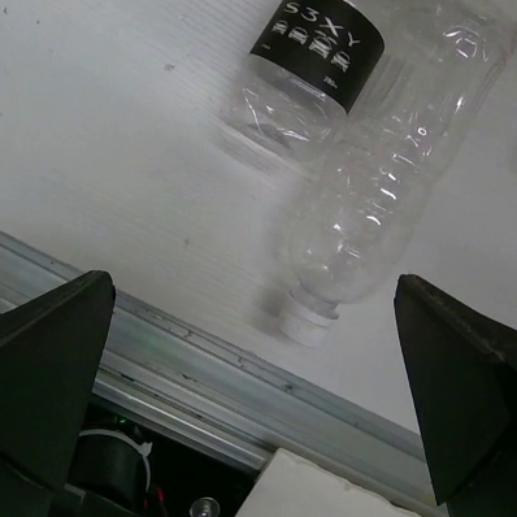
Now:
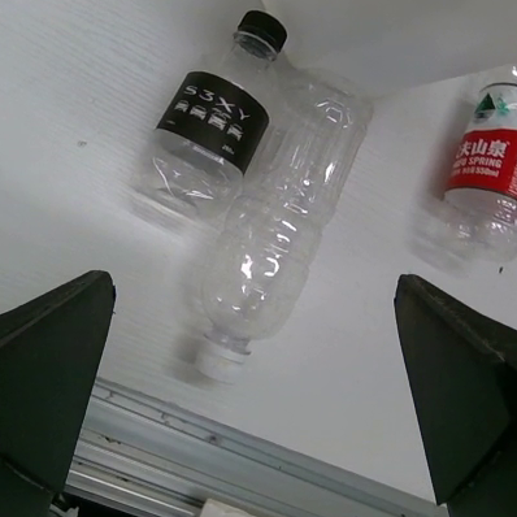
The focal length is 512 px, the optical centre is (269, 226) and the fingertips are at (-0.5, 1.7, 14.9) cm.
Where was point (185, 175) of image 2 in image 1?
[279, 110]
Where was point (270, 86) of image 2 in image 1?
[390, 5]
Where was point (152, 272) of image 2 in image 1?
[237, 214]
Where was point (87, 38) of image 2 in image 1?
out of view
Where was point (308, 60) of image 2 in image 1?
out of view
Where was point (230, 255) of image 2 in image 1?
[324, 207]
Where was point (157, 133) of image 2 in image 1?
[252, 58]
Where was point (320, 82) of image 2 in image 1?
[452, 2]
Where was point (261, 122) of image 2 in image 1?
[374, 51]
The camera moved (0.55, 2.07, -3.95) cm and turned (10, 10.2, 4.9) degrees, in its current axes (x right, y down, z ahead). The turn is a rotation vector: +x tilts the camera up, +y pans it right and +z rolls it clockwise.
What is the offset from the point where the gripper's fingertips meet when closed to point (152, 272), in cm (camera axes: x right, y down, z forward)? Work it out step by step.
Same point in image 1: (237, 214)
Lens distortion: small
Without the rotation = (237, 214) rotated by (-10, -10.2, -4.9) degrees = (145, 312)
Shift in y = 312 − 272 = 40 px
Pixels from centre = 312 − 226 = 86 px
Depth = (focal length × move down − pixels from centre × move ahead) / shift = (512 × 2.07 − 86 × (-3.95)) / 40 = (1059.84 − (-339.7)) / 40 = 1399.54 / 40 = 35.0 cm
Right of the camera = (x − centre x) × depth / focal length = (152 − 269) × 35.0 / 512 = -8.0 cm
Down from the camera = (y − centre y) × depth / focal length = (272 − 226) × 35.0 / 512 = 3.1 cm
Offset = (right, down, depth) − fingertips = (-8.0, 3.1, 35.0) − (-0.5, 1.7, 14.9) = (-7.5, 1.4, 20.1) cm
Would closing now pinch that exact spot? no
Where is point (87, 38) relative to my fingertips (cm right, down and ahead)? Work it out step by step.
Same point in image 1: out of view, so can't triangulate
Depth by eye ≈ 33.3 cm
Right of the camera ≈ -11.9 cm
Down from the camera ≈ -12.4 cm
Offset = (right, down, depth) − fingertips = (-11.9, -12.4, 33.3) − (-0.5, 1.7, 14.9) = (-11.4, -14.1, 18.4) cm
Would closing now pinch that exact spot? no
